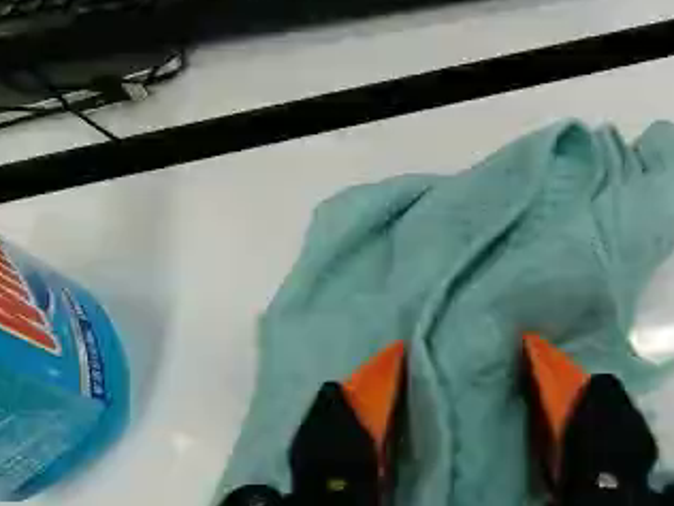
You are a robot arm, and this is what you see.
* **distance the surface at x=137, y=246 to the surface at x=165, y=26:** 15.6 centimeters
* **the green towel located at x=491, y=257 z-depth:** 19.0 centimeters
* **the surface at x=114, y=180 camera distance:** 33.4 centimeters
